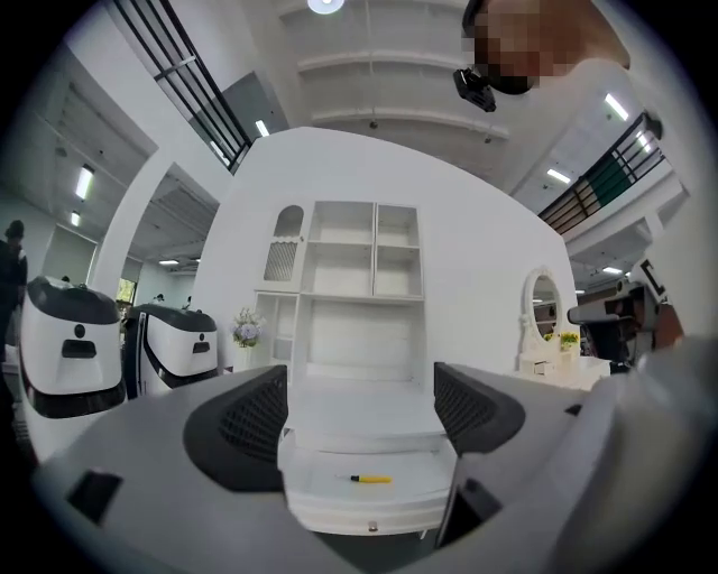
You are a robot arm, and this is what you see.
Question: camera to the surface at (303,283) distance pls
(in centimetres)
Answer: 93.8 cm, roughly.

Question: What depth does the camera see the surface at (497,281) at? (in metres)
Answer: 1.143 m or so.

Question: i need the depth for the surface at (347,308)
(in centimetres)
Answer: Somewhere near 116.6 cm.

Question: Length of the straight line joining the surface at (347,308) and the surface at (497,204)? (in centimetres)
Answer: approx 174.7 cm

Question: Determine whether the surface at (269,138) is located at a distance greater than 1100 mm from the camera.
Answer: yes

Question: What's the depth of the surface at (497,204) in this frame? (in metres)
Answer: 1.322 m.

